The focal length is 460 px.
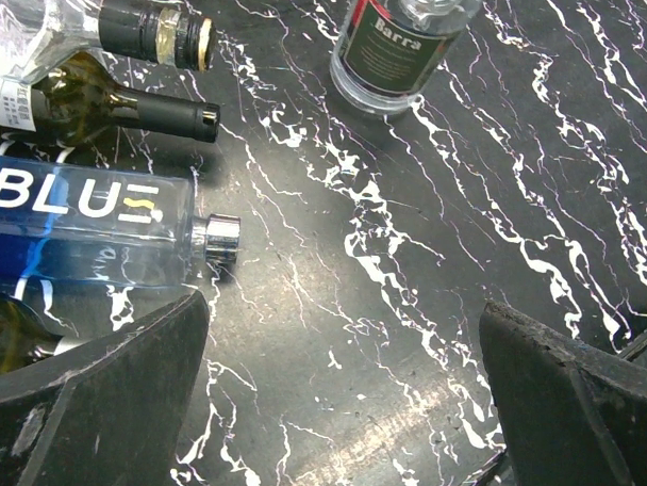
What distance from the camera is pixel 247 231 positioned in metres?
0.381

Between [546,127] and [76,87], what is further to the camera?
[546,127]

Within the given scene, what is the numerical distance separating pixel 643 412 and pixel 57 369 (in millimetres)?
98

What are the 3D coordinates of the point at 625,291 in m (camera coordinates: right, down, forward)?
(0.295, 0.047, 0.432)

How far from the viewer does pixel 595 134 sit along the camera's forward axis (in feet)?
1.601

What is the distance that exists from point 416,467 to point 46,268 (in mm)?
300

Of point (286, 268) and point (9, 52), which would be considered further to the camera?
point (286, 268)

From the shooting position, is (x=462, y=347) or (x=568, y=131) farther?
(x=568, y=131)

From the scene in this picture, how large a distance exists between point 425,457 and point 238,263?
21.0 cm

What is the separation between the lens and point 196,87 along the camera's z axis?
1.358ft

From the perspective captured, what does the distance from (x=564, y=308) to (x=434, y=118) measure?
21.9cm

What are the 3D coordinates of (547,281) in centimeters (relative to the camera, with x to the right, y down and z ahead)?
(21.0, 3.6, 41.9)

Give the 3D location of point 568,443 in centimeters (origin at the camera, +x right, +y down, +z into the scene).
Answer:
(4.8, 3.9, 8.6)

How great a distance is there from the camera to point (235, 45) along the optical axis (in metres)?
0.436

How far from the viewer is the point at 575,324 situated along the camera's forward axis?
1.345 feet

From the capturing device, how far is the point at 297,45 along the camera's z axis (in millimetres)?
450

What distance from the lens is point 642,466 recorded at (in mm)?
64

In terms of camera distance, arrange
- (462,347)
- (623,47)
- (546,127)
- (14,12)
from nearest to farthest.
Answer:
(14,12) < (462,347) < (546,127) < (623,47)

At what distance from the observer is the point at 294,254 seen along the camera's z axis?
382 millimetres

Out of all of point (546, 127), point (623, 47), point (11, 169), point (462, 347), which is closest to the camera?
point (11, 169)

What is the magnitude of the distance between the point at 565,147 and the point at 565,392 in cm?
45.9

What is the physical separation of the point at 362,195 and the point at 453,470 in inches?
9.33

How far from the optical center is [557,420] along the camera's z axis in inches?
3.59
